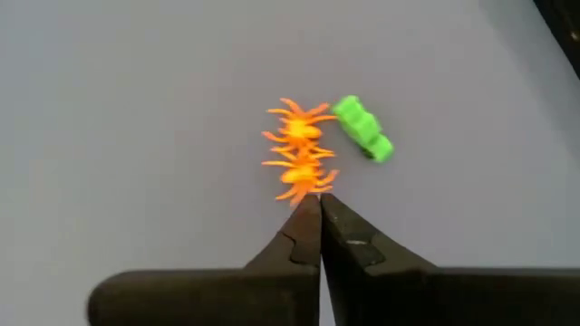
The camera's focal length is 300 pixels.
Prompt: Does the small green trinket at [362, 129] lie left or right of the jaws?
Response: right

Prompt: In the end effector frame, what up/down move lines me up with the small green trinket at [362, 129]?
Response: 0.9 in up

Prompt: Find the distance between the small green trinket at [362, 129] and the camera.
Response: 5.3 in

